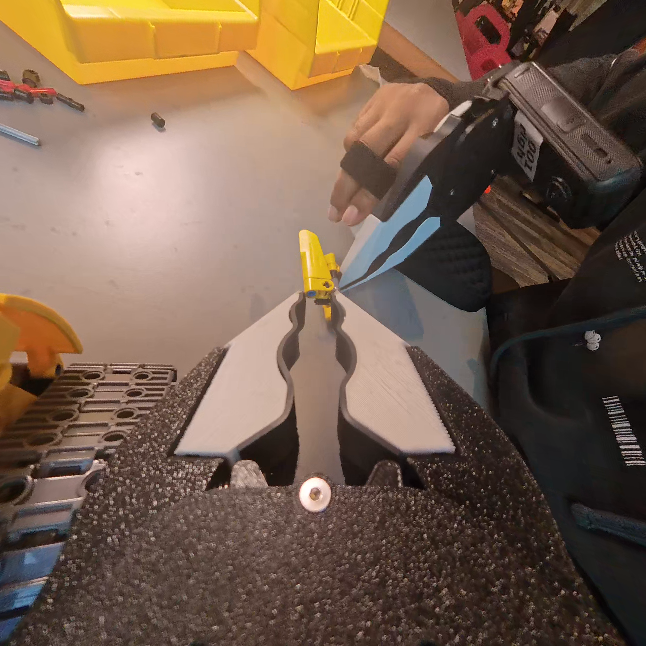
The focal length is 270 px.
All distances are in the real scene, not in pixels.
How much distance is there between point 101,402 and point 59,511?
0.124ft

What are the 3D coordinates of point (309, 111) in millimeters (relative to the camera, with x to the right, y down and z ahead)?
(-18, -276, 354)

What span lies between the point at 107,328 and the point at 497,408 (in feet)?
1.018

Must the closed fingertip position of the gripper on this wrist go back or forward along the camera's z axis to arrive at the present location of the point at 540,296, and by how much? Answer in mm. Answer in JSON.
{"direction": "forward", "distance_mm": 142}

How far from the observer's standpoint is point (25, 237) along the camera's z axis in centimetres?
15.6

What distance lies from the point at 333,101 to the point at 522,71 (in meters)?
0.295

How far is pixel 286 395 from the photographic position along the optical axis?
0.254 feet

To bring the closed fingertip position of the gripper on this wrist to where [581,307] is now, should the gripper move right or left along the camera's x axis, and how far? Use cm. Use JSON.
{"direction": "right", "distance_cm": 21.8}

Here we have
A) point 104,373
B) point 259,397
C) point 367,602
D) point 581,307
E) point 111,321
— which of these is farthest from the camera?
point 581,307

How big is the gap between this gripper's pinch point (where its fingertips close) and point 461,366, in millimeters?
177

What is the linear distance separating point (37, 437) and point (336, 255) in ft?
0.735

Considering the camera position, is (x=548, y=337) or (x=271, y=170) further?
(x=271, y=170)

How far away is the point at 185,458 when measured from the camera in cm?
6.2

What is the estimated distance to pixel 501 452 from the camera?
2.52 inches

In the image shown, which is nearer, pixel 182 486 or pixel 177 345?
pixel 182 486

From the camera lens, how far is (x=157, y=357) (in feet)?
0.516

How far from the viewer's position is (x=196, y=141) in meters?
0.246

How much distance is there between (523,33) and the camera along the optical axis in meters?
3.377

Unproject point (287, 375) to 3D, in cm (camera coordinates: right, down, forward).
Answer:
(-1.1, 1.7, 8.6)

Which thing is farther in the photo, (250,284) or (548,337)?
(548,337)

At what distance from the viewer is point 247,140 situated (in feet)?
0.907

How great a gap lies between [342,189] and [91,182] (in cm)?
17.6

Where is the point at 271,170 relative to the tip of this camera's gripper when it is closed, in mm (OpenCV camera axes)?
(-51, -138, 118)

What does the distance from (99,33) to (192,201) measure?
0.123m

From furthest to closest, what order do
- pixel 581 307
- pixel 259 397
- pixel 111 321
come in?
pixel 581 307 > pixel 111 321 > pixel 259 397

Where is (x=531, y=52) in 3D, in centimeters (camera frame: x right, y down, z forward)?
(257.3, -333.8, 335.1)

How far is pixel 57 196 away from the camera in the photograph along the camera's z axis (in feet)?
0.570
